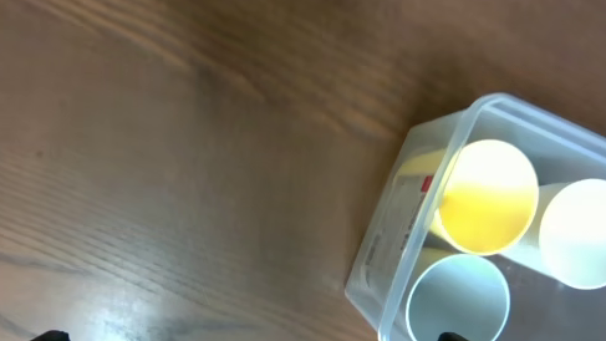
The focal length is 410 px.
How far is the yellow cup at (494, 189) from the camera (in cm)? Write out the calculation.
Real size ~ 7.5 cm
Edges: (469, 251), (512, 146)
Size in the image = sqrt((512 - 469)**2 + (251 - 146)**2) = 113 px
Distance = focal length * real size / size in the image = 410 * 7.5 / 113 = 27.2 cm
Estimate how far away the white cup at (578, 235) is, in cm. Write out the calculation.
Real size ~ 7.5 cm
Edges: (558, 279), (603, 181)
Size in the image = sqrt((603 - 558)**2 + (279 - 181)**2) = 108 px
Distance = focal length * real size / size in the image = 410 * 7.5 / 108 = 28.5 cm
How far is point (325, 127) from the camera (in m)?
0.339
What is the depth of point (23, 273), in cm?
32.0
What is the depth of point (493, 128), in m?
0.274
